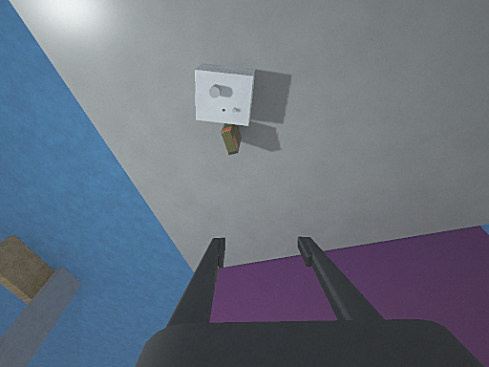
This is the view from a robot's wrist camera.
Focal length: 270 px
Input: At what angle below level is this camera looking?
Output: 56°
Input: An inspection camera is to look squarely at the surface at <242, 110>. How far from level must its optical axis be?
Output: 90°
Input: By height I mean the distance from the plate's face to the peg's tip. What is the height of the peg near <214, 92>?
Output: 15 millimetres
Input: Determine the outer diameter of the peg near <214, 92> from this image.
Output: 16 millimetres
